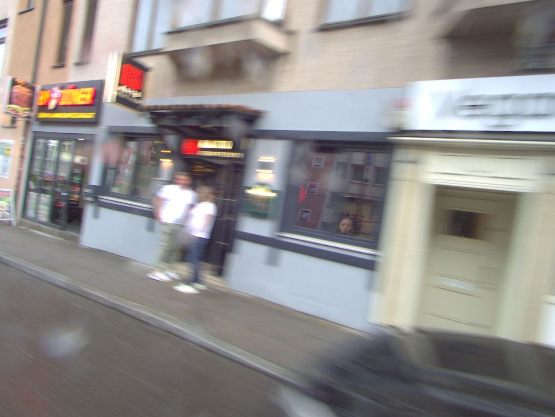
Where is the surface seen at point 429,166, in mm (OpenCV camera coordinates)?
(2000, -523, 4571)

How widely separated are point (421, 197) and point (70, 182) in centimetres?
854

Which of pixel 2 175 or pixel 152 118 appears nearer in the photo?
pixel 152 118

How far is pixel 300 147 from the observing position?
18.3ft

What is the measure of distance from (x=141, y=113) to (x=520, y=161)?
610cm

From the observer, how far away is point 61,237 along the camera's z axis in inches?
343

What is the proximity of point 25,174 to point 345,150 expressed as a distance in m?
9.73

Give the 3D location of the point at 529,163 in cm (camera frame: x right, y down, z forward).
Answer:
(292, -50, 405)

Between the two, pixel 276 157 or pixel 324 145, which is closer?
pixel 324 145

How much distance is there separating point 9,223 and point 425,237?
37.1 feet

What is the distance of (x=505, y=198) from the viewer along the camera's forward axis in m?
4.92

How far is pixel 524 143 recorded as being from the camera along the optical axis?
3.97 metres

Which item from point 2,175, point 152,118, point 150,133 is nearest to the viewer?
point 152,118

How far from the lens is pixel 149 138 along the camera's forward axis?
7458mm

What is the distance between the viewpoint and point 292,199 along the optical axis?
5.51m

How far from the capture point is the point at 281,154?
224 inches

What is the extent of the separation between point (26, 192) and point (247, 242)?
8000 millimetres

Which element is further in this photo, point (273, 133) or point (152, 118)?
point (152, 118)

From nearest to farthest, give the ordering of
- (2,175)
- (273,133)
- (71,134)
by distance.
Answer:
(273,133)
(71,134)
(2,175)

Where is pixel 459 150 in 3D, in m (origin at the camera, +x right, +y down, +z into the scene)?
(2.31, -0.71, 4.44)

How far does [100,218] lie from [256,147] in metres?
4.49

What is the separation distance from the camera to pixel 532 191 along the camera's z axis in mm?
4010

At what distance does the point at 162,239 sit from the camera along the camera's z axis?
5.87 meters
